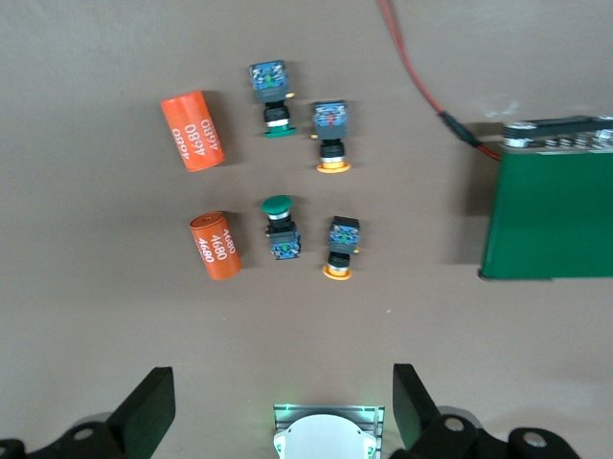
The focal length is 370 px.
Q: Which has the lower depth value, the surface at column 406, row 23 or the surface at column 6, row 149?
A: surface at column 406, row 23
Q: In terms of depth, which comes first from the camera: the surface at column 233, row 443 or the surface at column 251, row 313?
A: surface at column 251, row 313
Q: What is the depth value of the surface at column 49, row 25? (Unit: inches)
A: 15.7
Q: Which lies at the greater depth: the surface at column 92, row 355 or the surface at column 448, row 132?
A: surface at column 92, row 355
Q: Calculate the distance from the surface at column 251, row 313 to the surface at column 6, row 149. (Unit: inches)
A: 15.1
